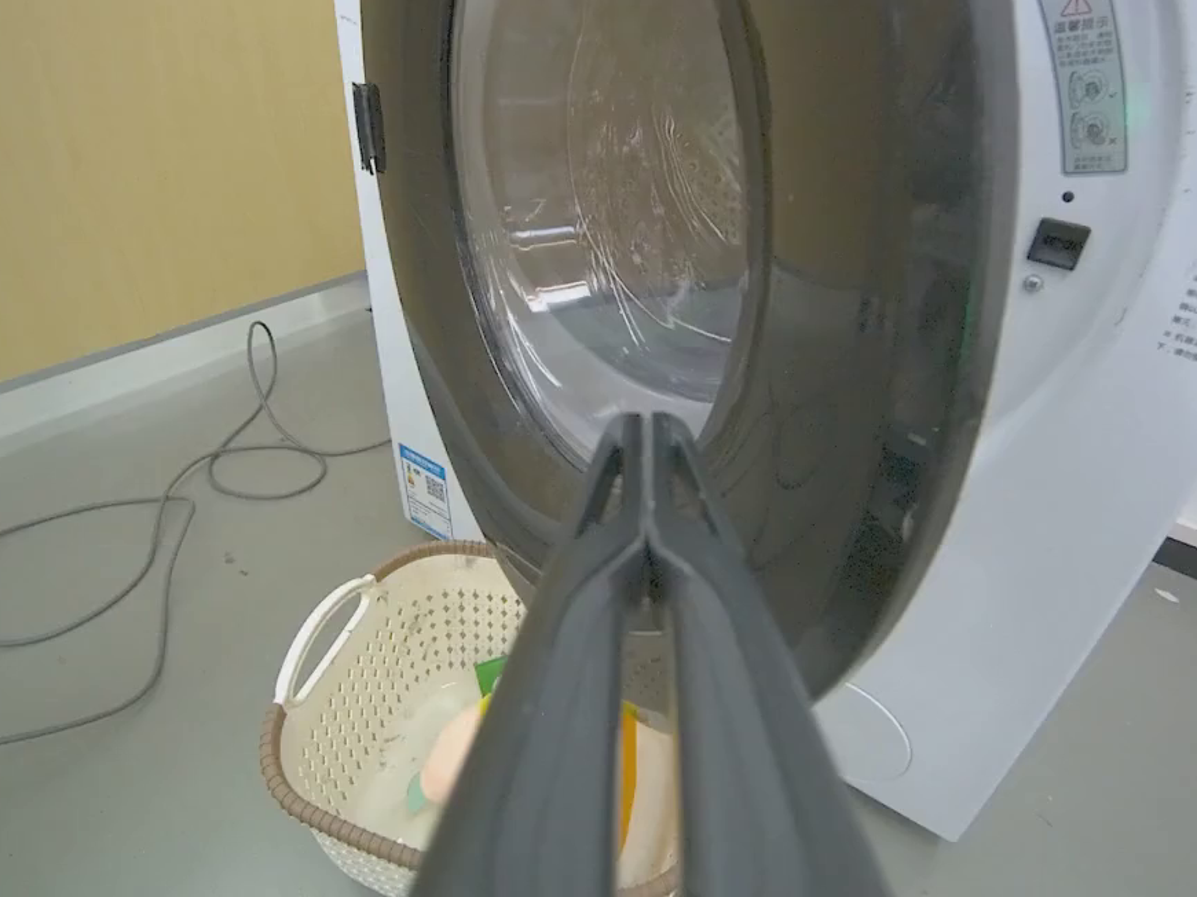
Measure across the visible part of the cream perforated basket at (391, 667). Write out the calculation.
True span ≈ 23.2 cm
Endpoints: (318, 841), (444, 542)
Span in the image = sqrt((444 - 318)^2 + (841 - 542)^2) = 324 px
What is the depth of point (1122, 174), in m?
0.299
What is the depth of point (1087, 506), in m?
0.351
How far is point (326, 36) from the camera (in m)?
1.039
